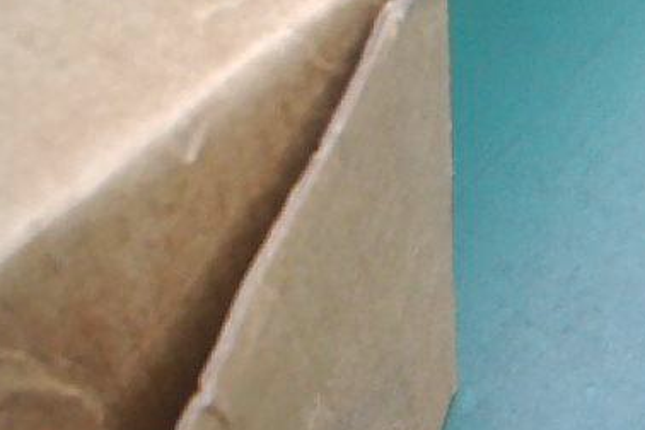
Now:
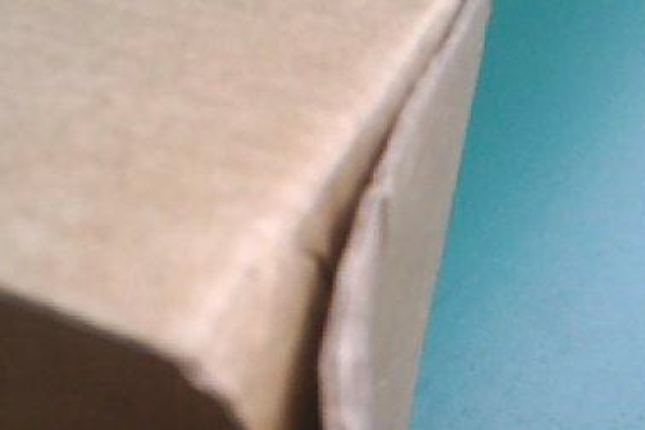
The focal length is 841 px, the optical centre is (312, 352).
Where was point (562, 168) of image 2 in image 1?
out of view
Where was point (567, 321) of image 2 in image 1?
out of view
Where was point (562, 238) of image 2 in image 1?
out of view
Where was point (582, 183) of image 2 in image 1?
out of view
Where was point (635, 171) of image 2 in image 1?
out of view
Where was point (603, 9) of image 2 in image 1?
out of view
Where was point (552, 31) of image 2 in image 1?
out of view
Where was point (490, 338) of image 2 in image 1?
out of view
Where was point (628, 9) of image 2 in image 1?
out of view
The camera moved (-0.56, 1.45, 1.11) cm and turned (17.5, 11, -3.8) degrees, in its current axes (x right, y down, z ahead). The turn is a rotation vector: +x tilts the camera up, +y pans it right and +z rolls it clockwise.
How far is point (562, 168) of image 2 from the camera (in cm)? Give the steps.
Match in image 1: out of view, so can't triangulate
Estimated depth ≈ 35.3 cm
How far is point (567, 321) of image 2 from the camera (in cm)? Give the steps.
Match in image 1: out of view, so can't triangulate
Estimated depth ≈ 31.1 cm
